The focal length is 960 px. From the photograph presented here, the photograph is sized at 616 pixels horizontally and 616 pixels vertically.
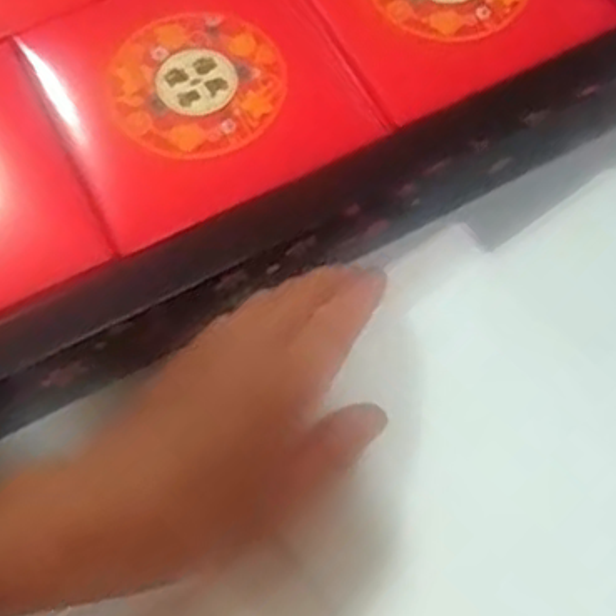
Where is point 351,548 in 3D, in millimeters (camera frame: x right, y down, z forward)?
(16, 86, 346)

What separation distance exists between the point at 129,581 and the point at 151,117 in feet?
0.676

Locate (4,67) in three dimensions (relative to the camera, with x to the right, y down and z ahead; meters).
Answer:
(-0.143, -0.113, 0.449)

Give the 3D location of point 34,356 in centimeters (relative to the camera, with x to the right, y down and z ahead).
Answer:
(-10.3, 1.8, 36.4)

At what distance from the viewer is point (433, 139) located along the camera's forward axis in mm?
391

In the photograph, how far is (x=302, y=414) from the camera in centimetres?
31.8

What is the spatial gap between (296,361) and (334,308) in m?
0.030

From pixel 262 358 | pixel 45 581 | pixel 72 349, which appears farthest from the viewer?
pixel 72 349

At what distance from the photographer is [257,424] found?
31.2 centimetres

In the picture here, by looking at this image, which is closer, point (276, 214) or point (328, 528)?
point (328, 528)

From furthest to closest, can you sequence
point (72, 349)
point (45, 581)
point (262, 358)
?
1. point (72, 349)
2. point (262, 358)
3. point (45, 581)

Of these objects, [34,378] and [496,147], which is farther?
[496,147]

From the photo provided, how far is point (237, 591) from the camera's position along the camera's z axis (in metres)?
0.344

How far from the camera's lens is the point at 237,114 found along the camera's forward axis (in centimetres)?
42.0

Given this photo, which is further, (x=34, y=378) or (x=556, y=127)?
(x=556, y=127)

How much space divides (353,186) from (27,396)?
0.155 m

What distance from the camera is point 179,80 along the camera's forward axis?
42.6 centimetres

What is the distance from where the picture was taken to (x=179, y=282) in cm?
37.3

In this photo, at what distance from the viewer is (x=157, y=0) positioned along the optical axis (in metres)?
0.457

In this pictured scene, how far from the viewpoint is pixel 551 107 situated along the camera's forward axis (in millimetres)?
406

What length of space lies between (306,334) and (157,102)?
14.9cm

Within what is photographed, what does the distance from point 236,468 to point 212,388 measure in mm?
31

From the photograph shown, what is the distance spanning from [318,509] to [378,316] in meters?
0.079
